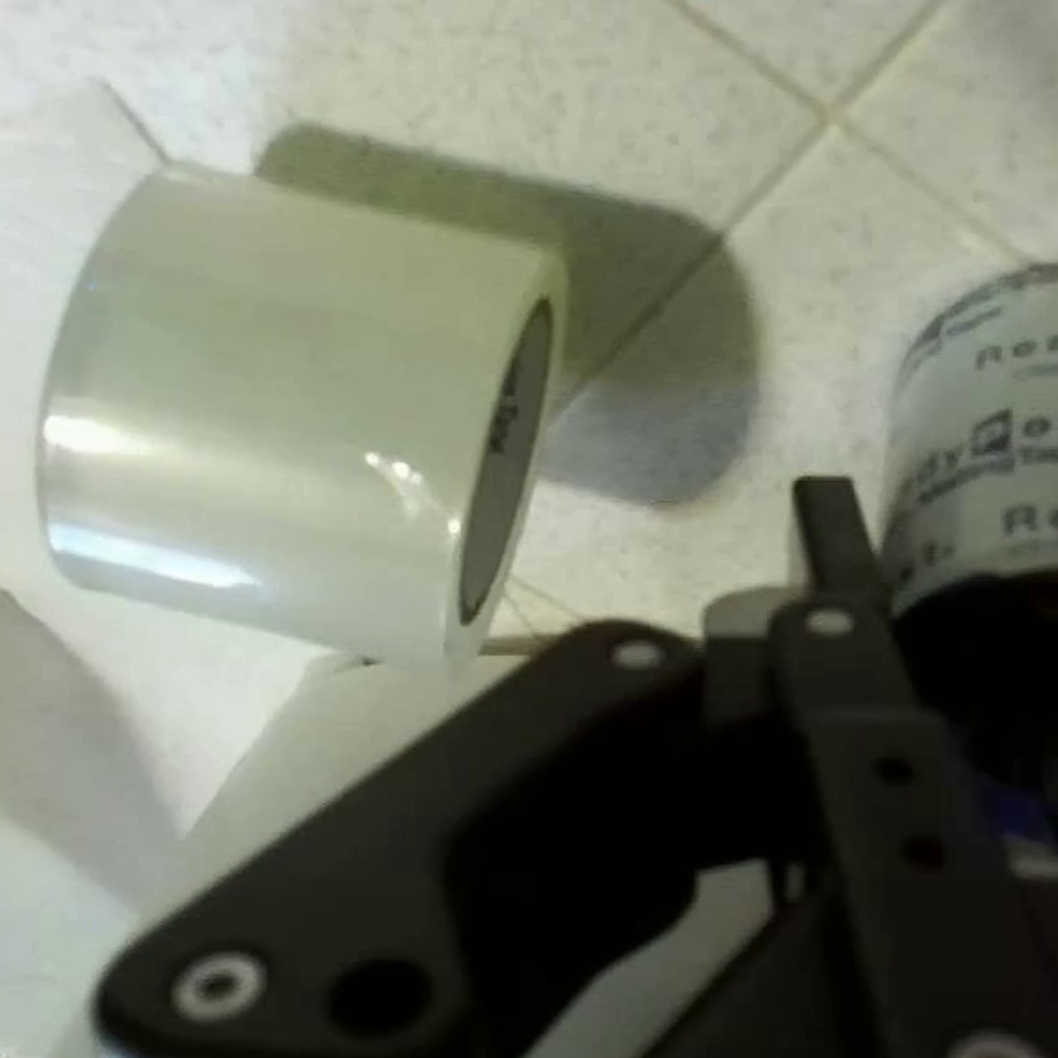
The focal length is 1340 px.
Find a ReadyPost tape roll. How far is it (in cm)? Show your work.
Pixel: (306, 356)
Edge pixels: (243, 624), (343, 204)
Size in the image = sqrt((343 - 243)**2 + (624 - 204)**2) = 432 px
Physical size ~ 5.3 cm
Distance from the camera = focal length * physical size / size in the image = 1340 * 5.3 / 432 = 16.4 cm
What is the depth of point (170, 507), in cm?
15.4
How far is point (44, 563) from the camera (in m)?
0.26
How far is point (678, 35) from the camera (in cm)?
16.0
